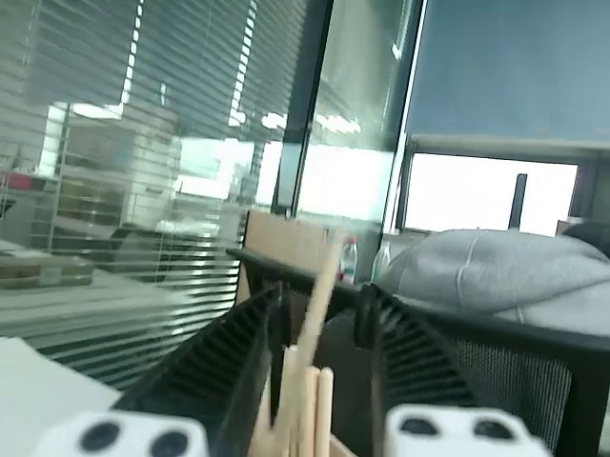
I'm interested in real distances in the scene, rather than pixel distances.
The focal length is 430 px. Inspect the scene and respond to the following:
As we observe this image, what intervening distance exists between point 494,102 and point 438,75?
31.3 cm

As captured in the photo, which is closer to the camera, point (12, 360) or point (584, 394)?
point (584, 394)

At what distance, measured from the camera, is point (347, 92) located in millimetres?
1581

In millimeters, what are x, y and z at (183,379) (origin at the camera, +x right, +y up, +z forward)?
(-27, -31, 90)

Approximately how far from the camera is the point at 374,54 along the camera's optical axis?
5.699ft

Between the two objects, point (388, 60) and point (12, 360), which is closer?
point (12, 360)

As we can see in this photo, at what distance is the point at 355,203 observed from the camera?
177.2cm

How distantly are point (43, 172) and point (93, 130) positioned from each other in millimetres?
116

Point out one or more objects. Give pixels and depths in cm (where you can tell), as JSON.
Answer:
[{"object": "blue shade", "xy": [504, 67], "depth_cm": 213.0}, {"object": "grey padded bulk", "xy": [497, 276]}, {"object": "dark upright window post", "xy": [311, 114]}, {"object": "bright pane", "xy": [477, 196], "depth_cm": 224.8}]

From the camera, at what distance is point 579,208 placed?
2069 millimetres

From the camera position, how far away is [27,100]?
2.201 feet

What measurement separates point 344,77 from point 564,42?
1226 mm

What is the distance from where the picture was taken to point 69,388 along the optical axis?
465mm

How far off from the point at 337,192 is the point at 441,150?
95.9 cm

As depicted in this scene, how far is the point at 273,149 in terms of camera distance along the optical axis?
1.240 meters

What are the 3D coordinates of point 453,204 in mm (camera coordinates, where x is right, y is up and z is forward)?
(736, 132, 2292)

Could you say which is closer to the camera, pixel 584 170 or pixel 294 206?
pixel 294 206

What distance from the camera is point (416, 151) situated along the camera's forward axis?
237.1cm
